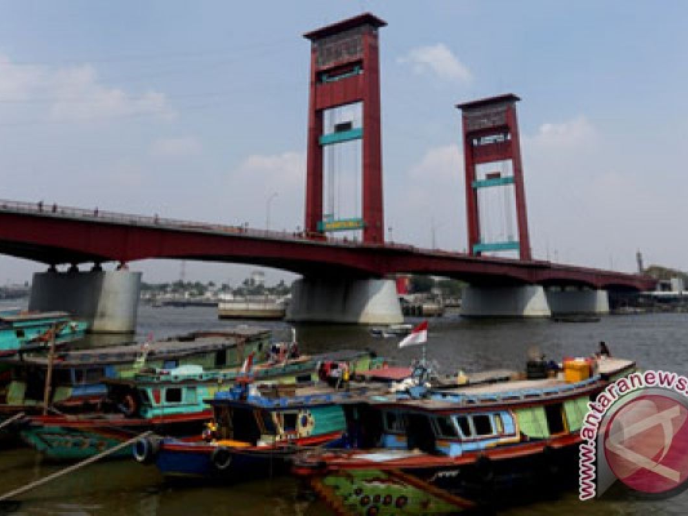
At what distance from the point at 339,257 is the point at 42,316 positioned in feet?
137

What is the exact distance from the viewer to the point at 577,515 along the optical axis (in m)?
12.8

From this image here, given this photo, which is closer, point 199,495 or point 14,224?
point 199,495

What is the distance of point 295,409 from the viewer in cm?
1474

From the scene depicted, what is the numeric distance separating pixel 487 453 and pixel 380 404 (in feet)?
8.80

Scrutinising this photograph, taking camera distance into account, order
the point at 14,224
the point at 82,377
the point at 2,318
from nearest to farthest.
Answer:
the point at 82,377 → the point at 2,318 → the point at 14,224

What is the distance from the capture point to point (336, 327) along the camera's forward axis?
72684 mm

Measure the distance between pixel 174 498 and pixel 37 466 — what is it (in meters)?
5.18

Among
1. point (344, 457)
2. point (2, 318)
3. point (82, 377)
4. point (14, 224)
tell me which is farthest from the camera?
point (14, 224)

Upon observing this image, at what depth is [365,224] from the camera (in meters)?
75.5

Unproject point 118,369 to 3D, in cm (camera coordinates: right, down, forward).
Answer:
(-840, 418, 2084)

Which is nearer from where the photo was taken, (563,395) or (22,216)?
(563,395)

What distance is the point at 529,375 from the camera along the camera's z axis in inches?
707

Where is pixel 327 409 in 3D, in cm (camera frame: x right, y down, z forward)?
(-46, 415, 1526)

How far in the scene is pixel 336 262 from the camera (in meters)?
71.1

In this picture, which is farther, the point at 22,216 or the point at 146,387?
the point at 22,216

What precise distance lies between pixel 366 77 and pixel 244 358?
192 ft

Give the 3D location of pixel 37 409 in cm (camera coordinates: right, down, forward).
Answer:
(-961, 474, 1749)

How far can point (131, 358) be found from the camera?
21545 millimetres

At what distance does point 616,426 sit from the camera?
13.2m

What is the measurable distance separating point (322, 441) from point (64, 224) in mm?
43010

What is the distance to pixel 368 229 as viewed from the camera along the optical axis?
75.8m

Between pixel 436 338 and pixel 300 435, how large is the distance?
1806 inches
